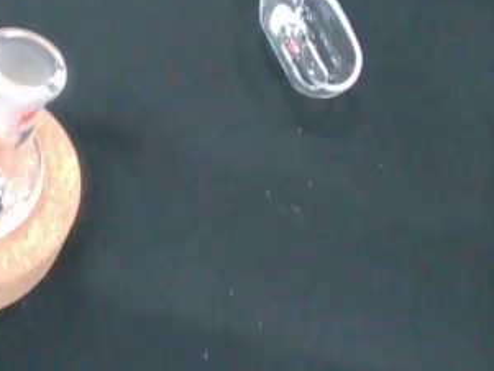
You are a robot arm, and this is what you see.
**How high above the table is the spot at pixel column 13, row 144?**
6.3cm

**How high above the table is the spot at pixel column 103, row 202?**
0.0cm

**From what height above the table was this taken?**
35.1cm

